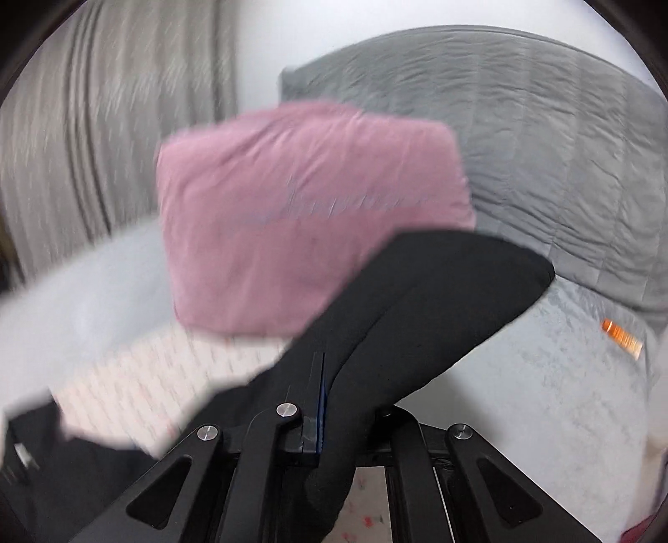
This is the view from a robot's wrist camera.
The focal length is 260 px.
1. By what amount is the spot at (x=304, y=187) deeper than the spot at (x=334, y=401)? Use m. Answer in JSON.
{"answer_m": 0.254}
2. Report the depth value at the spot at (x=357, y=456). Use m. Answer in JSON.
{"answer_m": 0.069}
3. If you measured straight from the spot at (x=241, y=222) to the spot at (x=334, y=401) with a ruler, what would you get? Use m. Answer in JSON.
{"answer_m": 0.302}
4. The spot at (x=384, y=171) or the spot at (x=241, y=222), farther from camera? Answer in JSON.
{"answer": "spot at (x=384, y=171)"}
